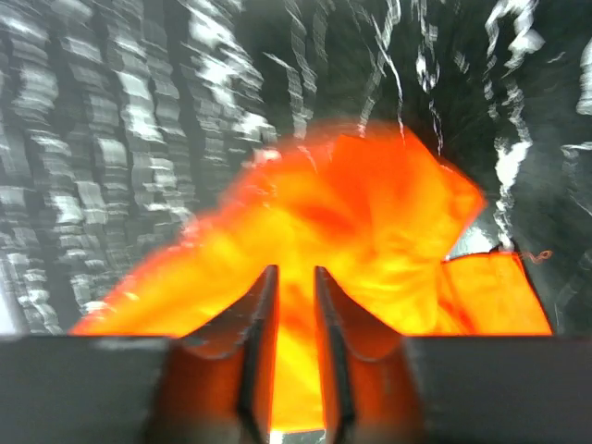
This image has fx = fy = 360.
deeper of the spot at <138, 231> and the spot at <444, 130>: spot at <138, 231>
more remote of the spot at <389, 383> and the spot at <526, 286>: spot at <526, 286>
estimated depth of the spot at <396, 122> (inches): 9.6
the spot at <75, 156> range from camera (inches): 15.8
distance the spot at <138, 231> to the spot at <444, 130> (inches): 12.7
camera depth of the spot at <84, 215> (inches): 16.9
